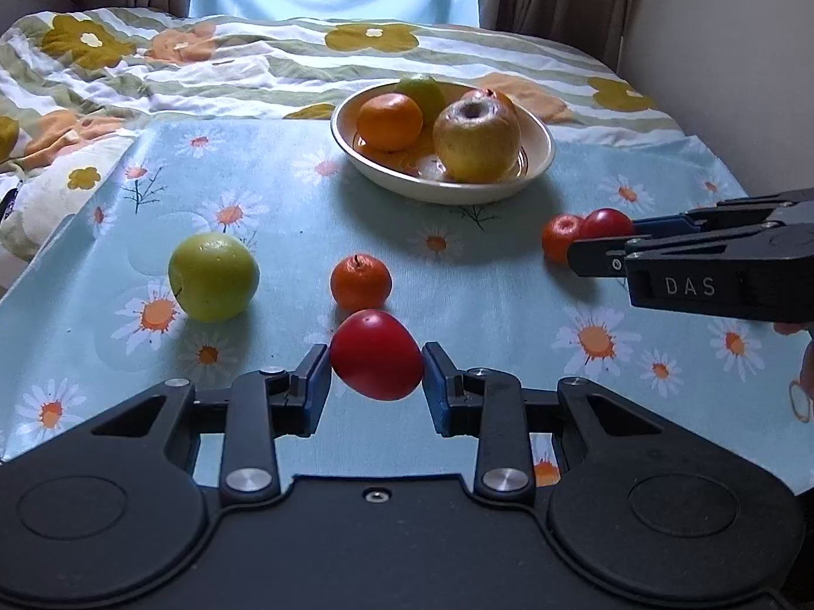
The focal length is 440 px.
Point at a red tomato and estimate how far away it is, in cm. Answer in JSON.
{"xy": [376, 356], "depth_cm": 14.0}
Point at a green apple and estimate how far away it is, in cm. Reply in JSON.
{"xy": [213, 274], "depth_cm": 23.6}
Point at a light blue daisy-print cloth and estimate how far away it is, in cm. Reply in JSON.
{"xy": [90, 326], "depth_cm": 25.1}
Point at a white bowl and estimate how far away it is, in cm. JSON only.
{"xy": [537, 145], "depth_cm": 38.0}
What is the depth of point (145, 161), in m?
0.39
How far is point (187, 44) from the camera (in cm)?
112.6
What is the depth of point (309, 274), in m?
0.29
